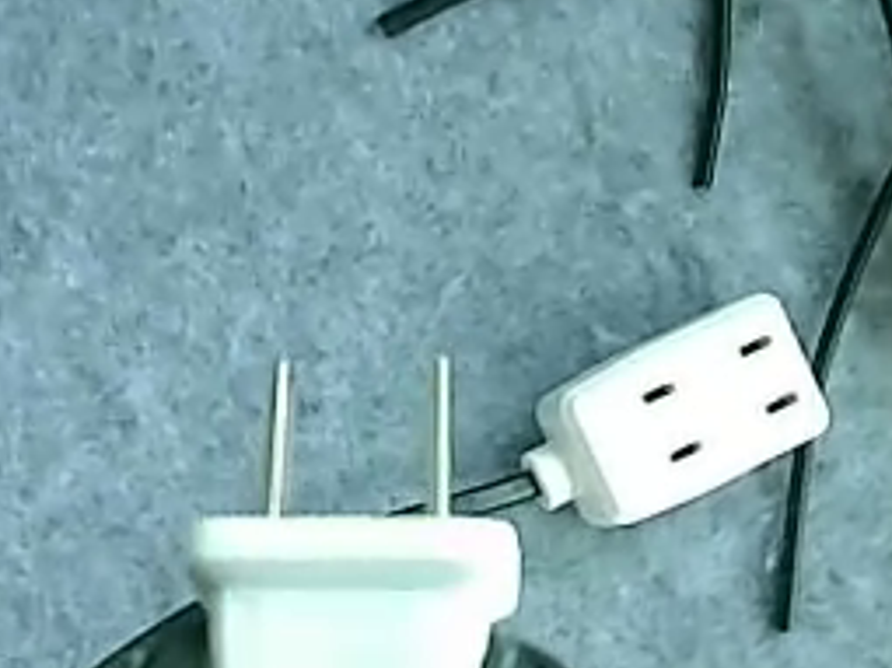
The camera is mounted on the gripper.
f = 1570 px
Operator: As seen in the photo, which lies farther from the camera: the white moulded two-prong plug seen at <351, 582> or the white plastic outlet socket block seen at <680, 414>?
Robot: white plastic outlet socket block
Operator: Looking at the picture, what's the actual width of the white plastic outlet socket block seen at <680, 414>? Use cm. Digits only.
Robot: 3.0
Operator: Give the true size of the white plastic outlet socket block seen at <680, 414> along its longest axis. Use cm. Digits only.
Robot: 5.6
